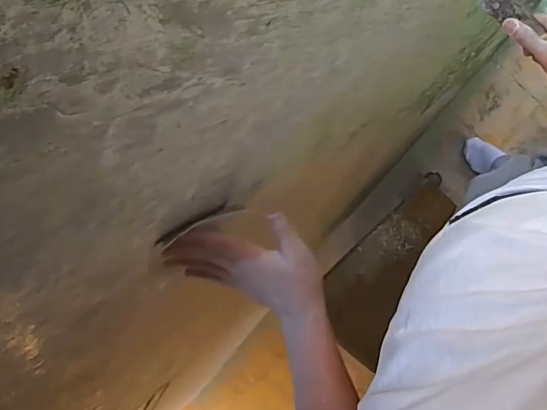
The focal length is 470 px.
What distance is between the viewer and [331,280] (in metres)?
1.399

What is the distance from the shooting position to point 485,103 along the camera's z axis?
1.253m

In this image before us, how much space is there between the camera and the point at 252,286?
1.599 ft

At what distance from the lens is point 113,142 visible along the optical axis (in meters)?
0.243

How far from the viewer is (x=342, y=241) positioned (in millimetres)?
2161

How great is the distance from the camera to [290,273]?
47.3 centimetres

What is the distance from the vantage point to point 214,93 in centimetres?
28.7

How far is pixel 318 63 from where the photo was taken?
0.363 meters

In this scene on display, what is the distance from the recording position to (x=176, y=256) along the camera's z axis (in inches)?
17.79
